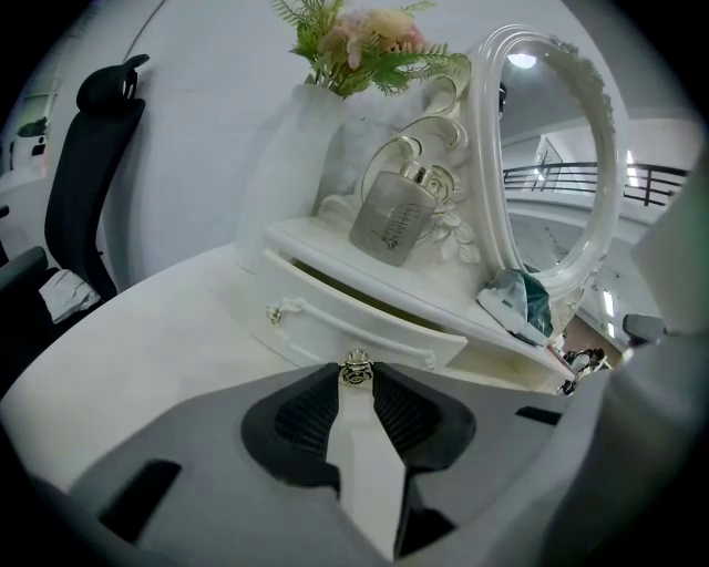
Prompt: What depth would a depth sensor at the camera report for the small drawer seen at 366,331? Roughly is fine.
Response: 11 centimeters.

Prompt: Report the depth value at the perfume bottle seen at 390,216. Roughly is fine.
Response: 14 centimeters.

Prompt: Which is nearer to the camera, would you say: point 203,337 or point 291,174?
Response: Point 203,337.

